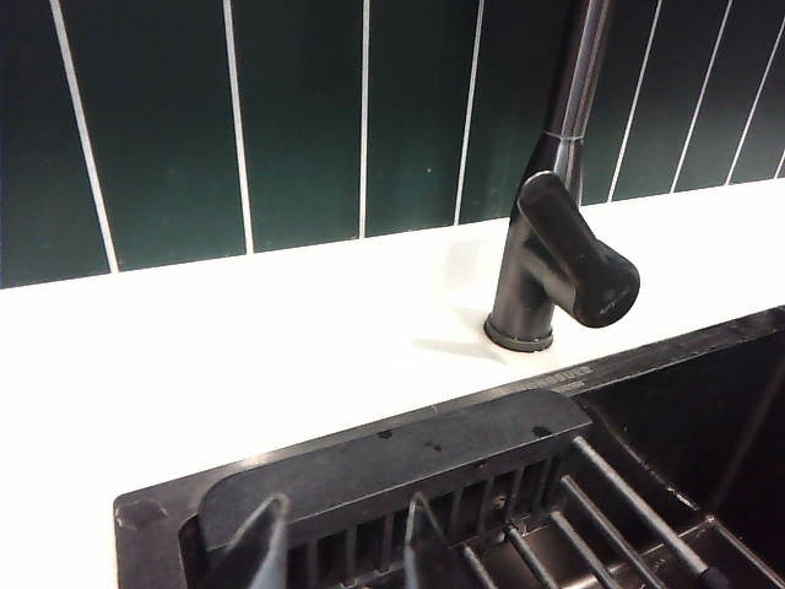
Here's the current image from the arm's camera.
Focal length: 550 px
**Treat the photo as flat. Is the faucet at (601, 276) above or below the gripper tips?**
Above.

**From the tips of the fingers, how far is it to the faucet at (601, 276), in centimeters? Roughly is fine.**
About 23 cm.

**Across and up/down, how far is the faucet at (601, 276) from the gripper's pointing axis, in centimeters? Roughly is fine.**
11 cm right and 5 cm down.

